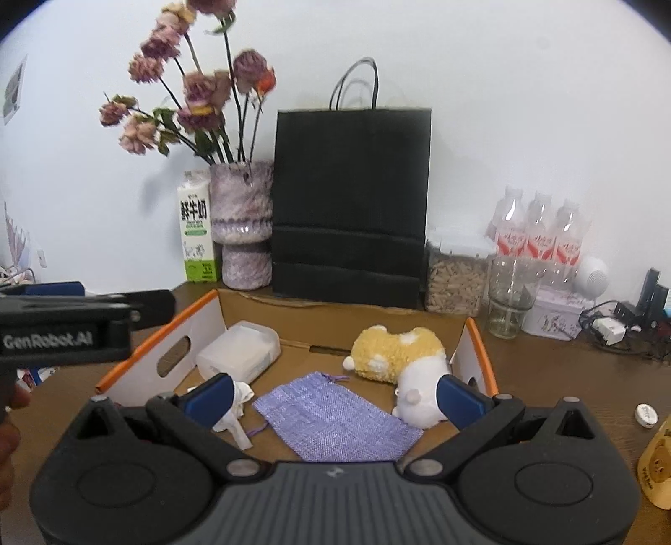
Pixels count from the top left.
measured depth of the purple cloth pouch (cm): 28.7
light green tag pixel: not visible
the spot at (368, 356) depth (cm): 33.1
camera-to-spot at (341, 315) distance (cm): 38.1
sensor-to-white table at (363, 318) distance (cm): not in this picture
